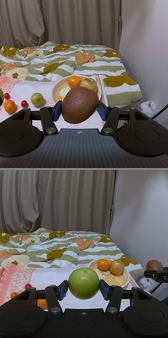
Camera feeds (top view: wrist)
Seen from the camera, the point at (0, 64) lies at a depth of 86.9 centimeters.
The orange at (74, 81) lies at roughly 40.4 centimeters from the camera.
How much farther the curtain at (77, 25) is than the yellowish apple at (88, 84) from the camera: 85.1 centimeters.
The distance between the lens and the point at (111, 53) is 107.1 centimeters.
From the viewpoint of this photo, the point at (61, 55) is 104.2 centimeters away.
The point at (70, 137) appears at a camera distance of 5.2 centimeters.
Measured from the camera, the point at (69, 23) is 119.7 centimeters away.
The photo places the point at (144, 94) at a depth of 76.8 centimeters.
